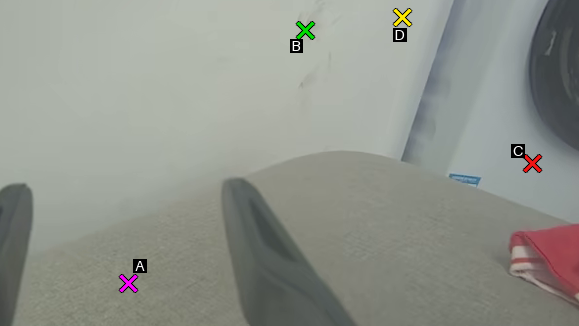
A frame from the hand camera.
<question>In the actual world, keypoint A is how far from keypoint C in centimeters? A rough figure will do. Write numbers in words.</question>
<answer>one hundred thirteen centimetres</answer>
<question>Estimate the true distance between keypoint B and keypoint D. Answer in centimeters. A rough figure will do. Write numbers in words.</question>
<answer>twenty-eight centimetres</answer>
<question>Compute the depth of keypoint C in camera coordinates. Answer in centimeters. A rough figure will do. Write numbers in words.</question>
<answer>one hundred twenty-three centimetres</answer>
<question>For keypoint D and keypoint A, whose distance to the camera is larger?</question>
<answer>keypoint D</answer>
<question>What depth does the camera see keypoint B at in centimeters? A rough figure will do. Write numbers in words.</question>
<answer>seventy-one centimetres</answer>
